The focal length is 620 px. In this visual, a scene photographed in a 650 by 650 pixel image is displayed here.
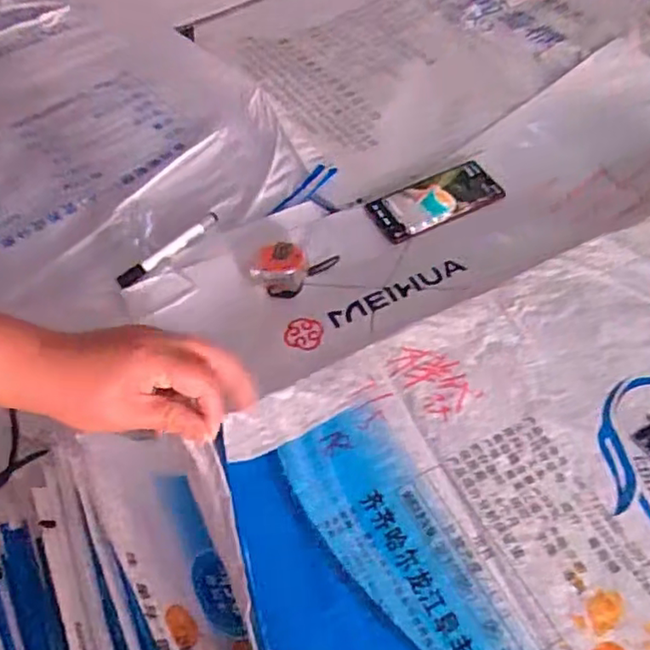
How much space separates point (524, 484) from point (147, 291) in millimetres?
456

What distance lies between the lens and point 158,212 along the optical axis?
0.798 metres

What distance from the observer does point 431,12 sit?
1031 millimetres

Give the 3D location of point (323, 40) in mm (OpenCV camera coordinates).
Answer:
(-2, -436, 957)

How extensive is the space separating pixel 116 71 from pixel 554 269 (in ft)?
2.493

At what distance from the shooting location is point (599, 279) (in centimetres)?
65.0

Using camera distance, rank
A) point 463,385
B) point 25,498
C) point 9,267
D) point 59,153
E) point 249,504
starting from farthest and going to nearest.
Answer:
point 59,153, point 9,267, point 463,385, point 249,504, point 25,498

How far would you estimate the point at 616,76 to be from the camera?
36.64 inches

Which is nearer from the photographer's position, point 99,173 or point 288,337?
point 288,337

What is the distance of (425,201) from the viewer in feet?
2.581

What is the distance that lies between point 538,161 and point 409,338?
0.376 m

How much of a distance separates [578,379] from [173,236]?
499 mm

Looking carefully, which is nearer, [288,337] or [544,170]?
[288,337]

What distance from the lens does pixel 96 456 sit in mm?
468

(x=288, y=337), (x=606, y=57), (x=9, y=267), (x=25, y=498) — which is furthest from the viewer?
(x=606, y=57)

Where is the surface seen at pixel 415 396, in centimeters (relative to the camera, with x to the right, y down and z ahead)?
(8.4, 6.6, 57.7)

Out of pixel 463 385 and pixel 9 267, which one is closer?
pixel 463 385

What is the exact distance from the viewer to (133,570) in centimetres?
41.7

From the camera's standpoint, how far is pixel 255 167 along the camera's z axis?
2.717 ft

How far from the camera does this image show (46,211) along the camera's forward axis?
0.787 metres

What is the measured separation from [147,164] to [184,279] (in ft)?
0.736

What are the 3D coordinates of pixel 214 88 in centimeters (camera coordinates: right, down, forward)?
(-16.9, -36.3, 95.7)

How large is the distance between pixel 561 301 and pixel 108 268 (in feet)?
1.691
